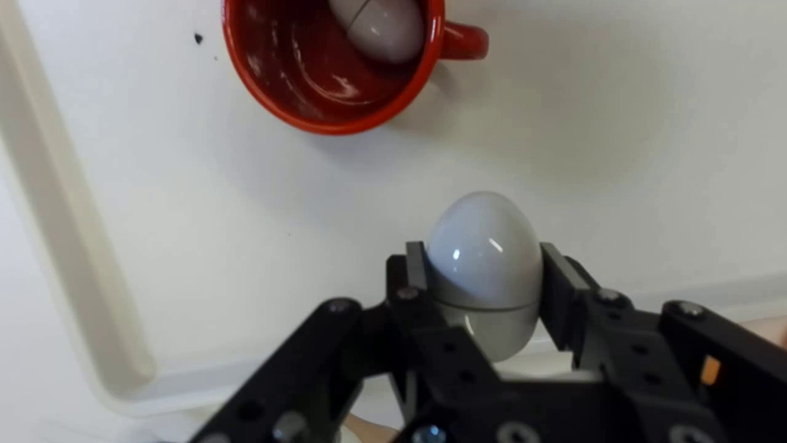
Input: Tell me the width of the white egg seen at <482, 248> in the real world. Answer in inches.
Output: 1.5
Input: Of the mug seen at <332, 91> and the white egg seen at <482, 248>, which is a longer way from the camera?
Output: mug
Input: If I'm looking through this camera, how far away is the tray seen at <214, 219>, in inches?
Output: 11.6
